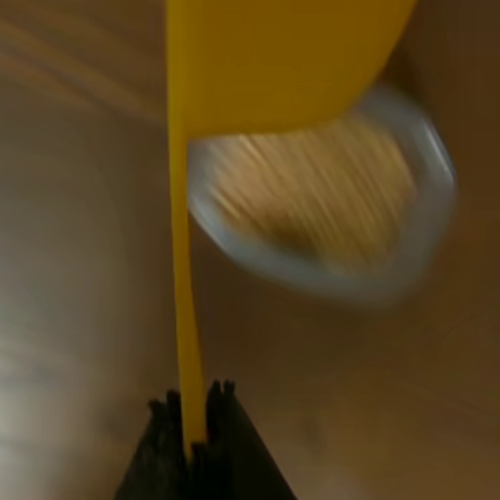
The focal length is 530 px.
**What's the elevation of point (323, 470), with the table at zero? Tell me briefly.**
It's 0 mm up.

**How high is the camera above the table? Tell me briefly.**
It's 354 mm up.

